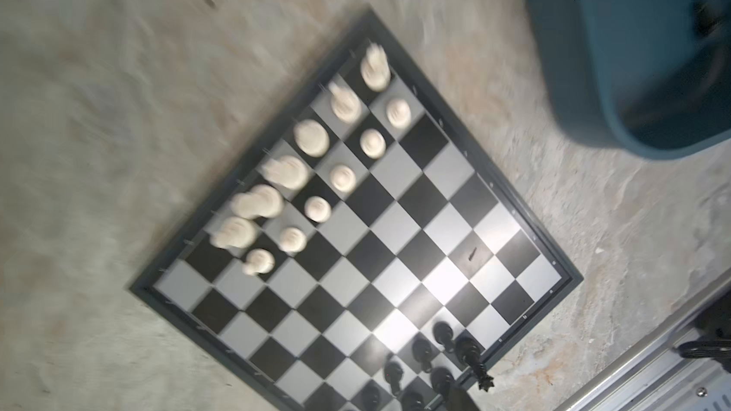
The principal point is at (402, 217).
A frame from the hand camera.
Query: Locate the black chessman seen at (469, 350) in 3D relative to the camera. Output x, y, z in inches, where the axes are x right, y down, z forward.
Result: (2.6, 3.4, 9.3)
